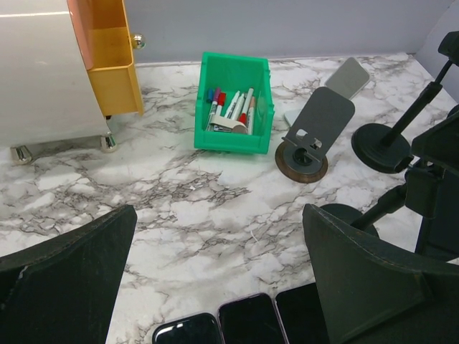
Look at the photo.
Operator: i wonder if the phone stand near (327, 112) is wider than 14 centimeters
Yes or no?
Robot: No.
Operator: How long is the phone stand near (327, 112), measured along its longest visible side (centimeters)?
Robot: 14.9
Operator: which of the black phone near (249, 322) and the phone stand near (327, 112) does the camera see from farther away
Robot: phone stand
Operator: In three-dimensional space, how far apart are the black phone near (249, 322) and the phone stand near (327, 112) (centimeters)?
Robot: 30.3
